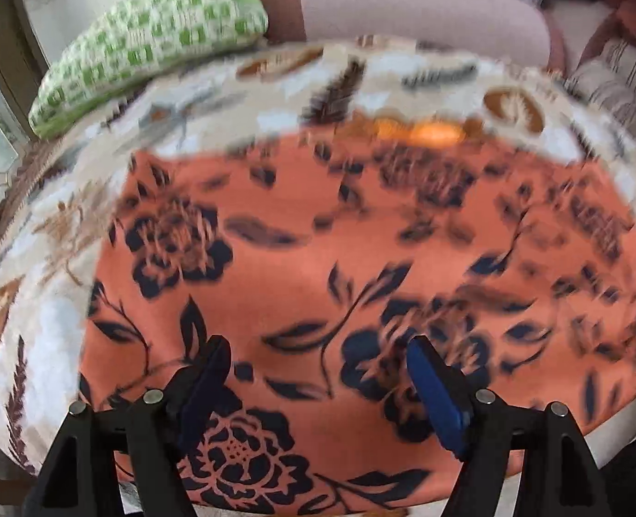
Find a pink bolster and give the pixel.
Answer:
(410, 8)

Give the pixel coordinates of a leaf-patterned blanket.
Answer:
[65,234]

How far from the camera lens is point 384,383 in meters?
0.117

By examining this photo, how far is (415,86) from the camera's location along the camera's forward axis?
317 mm

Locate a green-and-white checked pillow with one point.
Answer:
[148, 40]

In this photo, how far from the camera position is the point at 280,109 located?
0.952ft

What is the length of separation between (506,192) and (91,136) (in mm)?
564

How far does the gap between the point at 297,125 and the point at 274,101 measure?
7.1cm

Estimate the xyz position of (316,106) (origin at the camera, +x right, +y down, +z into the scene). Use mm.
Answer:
(-2, -174, 290)

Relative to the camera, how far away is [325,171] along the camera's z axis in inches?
7.55

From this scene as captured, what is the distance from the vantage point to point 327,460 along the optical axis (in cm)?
10.1

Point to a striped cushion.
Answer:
(632, 96)

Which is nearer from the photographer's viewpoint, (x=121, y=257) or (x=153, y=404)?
(x=153, y=404)

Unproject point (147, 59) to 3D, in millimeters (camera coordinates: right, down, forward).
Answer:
(-292, -345, 330)

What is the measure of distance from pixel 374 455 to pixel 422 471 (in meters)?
0.024

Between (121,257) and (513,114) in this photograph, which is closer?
(121,257)

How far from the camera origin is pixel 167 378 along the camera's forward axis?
12.2 centimetres

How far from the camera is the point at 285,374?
0.402ft

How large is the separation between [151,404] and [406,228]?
149mm

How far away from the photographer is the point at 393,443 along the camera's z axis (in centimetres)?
10.2
